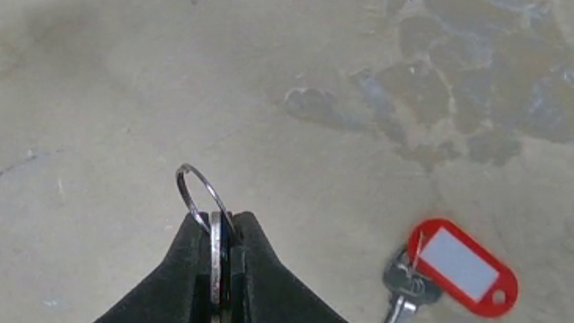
End to end, the red-tagged key spans about 0.049 meters.
Width-wise, the red-tagged key comes in at 0.022 meters.
The z-distance from the camera to the red-tagged key is 0.240 meters.
